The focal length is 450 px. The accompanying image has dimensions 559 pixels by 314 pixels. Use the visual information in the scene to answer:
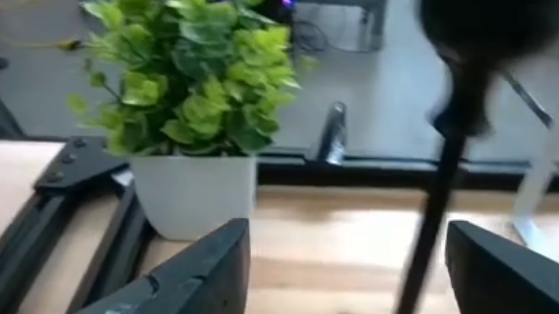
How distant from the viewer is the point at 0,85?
2309mm

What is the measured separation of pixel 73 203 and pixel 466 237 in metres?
0.272

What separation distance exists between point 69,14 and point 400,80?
7.654 ft

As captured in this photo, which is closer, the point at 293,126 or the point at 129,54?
the point at 129,54

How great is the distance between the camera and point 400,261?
27.4 cm

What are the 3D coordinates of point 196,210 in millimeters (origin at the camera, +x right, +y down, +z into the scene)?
(-48, 31, 261)

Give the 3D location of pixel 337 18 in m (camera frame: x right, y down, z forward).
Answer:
(0.407, -0.956, 3.071)

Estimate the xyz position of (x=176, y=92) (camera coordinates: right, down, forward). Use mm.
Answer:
(-51, -32, 227)

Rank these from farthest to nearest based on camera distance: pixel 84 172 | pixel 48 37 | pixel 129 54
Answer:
pixel 48 37
pixel 84 172
pixel 129 54

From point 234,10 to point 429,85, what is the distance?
2528 mm

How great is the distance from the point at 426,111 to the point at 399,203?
213.1 cm

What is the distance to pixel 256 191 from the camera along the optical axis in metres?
0.327

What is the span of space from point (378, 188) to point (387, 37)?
3.064 meters

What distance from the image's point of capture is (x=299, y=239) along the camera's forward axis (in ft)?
0.948

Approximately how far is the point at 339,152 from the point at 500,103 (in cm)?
242.5

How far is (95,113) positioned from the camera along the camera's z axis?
0.215 metres

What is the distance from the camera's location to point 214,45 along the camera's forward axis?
21.1cm

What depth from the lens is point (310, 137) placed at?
206.2 centimetres

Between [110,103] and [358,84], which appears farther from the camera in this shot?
[358,84]

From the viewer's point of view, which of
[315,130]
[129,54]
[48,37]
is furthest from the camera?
[48,37]

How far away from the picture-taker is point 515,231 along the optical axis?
0.295m

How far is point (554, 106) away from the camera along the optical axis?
94.97 inches

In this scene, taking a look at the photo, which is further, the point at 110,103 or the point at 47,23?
the point at 47,23
